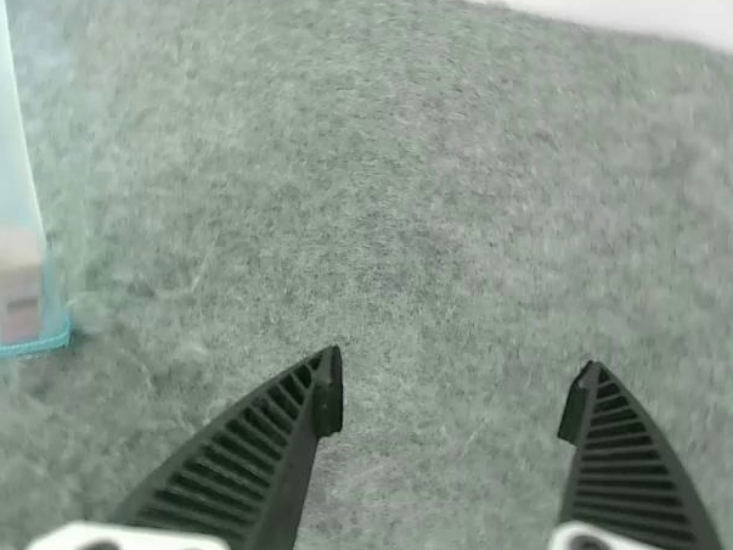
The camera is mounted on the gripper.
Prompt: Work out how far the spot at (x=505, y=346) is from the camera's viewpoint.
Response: 0.251 m

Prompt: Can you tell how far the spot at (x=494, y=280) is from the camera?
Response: 0.265 m

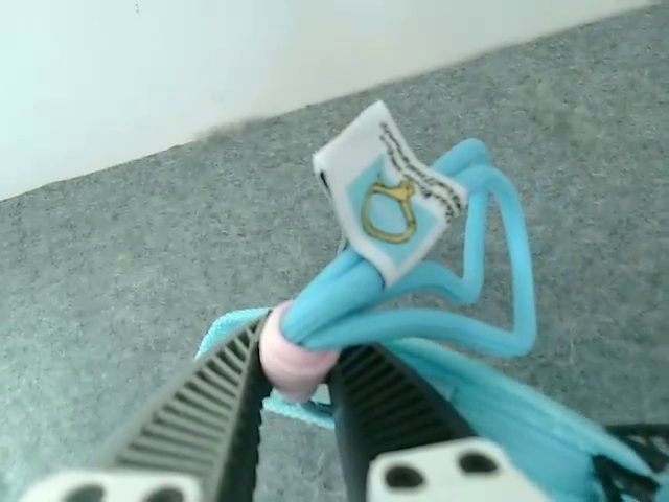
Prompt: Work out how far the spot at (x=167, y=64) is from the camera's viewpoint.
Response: 0.358 m

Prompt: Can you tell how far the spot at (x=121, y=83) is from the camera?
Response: 0.359 m

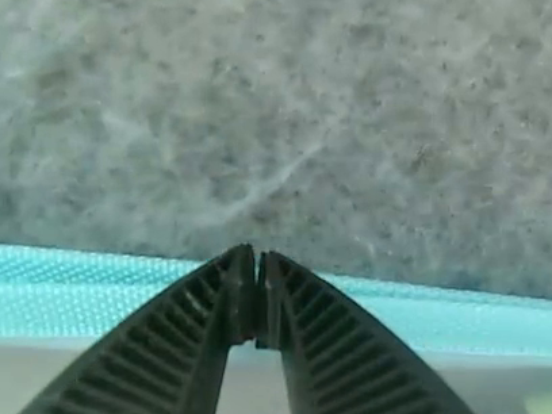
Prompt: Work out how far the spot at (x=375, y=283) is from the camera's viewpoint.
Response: 0.125 m

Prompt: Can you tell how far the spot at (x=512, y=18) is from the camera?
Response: 0.114 m

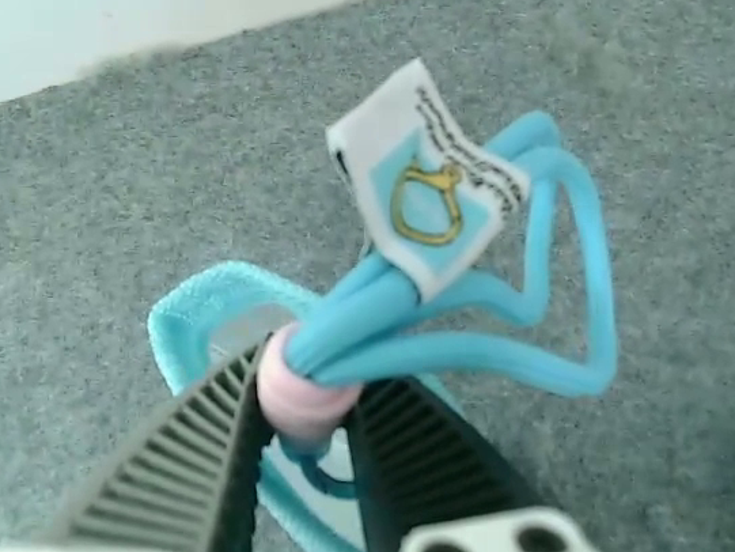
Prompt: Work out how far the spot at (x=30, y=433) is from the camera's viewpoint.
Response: 0.286 m

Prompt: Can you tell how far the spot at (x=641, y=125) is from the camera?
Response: 0.318 m

